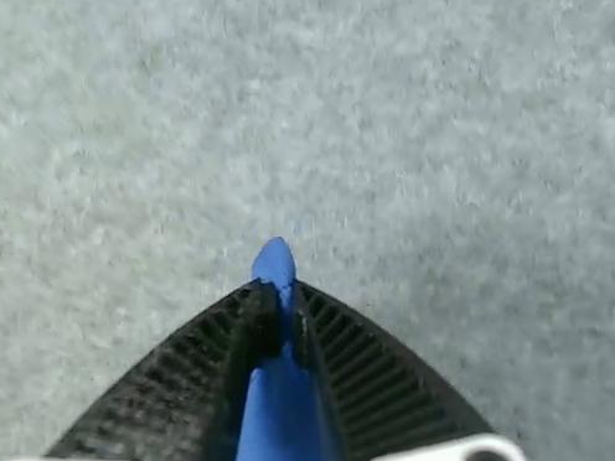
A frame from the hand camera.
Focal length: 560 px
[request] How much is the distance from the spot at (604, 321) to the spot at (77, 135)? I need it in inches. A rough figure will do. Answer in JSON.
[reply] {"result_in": 9}
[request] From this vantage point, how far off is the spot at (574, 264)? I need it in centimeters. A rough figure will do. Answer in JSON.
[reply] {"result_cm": 19}
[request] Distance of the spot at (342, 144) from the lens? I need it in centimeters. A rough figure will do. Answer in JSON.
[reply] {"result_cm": 22}
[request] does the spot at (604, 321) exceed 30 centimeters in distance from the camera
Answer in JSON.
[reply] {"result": false}
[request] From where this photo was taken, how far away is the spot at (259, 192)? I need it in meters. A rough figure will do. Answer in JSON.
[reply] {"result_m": 0.22}
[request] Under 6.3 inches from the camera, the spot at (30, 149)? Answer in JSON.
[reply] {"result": false}
